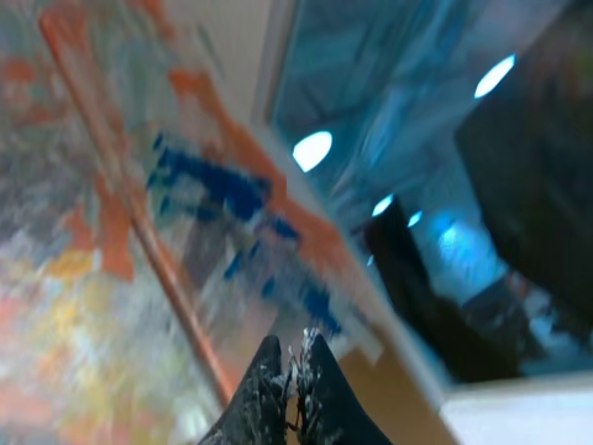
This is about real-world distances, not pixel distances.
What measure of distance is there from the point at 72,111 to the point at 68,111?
0.010 metres

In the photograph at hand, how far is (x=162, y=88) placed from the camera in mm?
1279

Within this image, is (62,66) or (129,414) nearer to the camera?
(129,414)

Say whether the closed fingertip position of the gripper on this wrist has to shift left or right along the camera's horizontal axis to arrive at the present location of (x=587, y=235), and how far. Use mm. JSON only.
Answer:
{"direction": "right", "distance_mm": 600}

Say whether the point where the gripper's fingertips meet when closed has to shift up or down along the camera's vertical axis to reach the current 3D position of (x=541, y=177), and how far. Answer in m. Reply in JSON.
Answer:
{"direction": "up", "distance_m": 0.143}

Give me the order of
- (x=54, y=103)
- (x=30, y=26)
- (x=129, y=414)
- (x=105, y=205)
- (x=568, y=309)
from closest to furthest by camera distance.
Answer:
(x=568, y=309), (x=129, y=414), (x=105, y=205), (x=54, y=103), (x=30, y=26)

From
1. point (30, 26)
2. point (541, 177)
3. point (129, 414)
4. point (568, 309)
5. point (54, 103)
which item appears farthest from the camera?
point (30, 26)

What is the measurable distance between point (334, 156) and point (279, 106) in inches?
9.27

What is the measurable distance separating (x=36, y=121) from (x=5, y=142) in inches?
4.04

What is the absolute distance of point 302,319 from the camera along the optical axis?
1.038 m

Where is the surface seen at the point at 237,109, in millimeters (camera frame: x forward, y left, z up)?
(1312, 194, 372)

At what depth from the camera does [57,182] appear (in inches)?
41.56

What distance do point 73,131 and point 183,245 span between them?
48.3 cm

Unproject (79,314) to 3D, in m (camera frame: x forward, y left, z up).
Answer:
(0.925, 0.512, -0.217)

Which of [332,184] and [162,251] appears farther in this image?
[332,184]

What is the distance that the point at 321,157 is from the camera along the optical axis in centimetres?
129.4

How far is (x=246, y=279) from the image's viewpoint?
1.053 meters

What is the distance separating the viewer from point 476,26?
1078 millimetres

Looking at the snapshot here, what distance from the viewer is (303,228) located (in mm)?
1161

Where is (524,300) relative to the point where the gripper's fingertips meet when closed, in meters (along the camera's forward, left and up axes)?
(0.715, -0.457, -0.122)

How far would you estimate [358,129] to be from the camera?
4.303 ft

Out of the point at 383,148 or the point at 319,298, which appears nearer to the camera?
the point at 319,298

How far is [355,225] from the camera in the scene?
122.3 centimetres

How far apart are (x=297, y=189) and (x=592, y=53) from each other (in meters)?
0.780

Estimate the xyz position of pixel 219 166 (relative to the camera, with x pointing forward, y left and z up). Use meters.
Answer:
(1.191, 0.232, 0.168)

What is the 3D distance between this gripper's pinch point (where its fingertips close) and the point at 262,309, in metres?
0.955

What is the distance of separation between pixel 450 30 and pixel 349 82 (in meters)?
0.313
